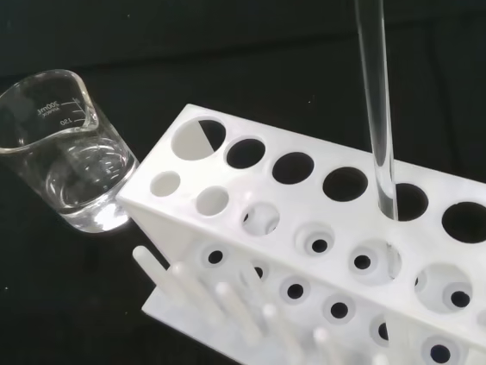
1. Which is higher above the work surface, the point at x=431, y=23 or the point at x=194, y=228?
It's the point at x=194, y=228.
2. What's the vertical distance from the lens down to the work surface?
The camera is at 11.7 inches.
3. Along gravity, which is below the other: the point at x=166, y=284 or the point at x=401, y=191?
It's the point at x=166, y=284.
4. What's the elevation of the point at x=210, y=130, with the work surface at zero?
It's 3.0 inches up.
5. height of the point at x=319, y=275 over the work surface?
Its height is 3.5 inches.
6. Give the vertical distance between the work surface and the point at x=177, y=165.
It's 3.5 inches up.
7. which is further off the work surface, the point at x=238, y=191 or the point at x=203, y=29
The point at x=238, y=191 is higher.
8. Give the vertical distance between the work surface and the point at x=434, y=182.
Its height is 3.6 inches.
